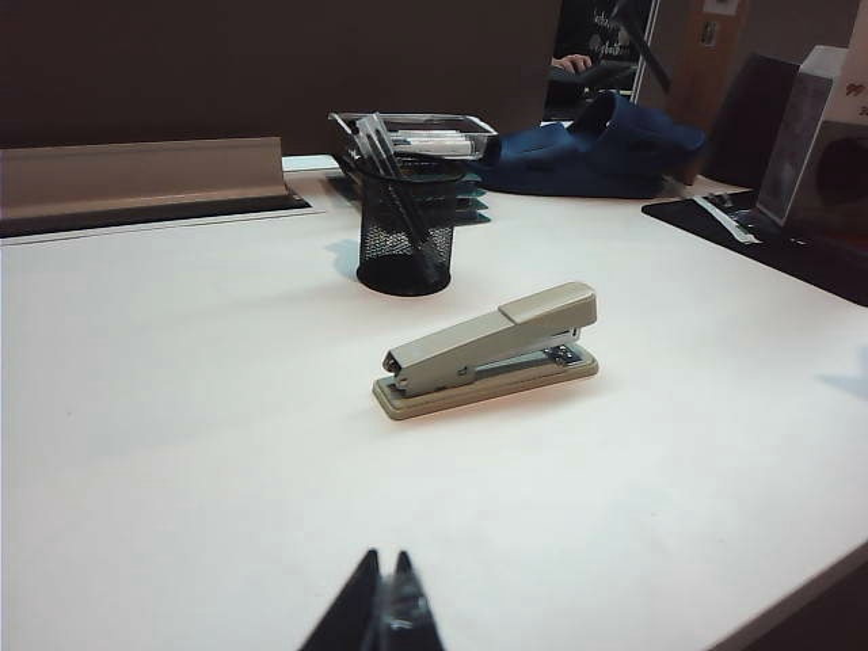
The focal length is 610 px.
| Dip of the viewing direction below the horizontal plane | 29° |
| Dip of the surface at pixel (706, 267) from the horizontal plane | 0° |
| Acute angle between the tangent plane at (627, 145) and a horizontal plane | 78° |
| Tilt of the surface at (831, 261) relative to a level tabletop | 1° |
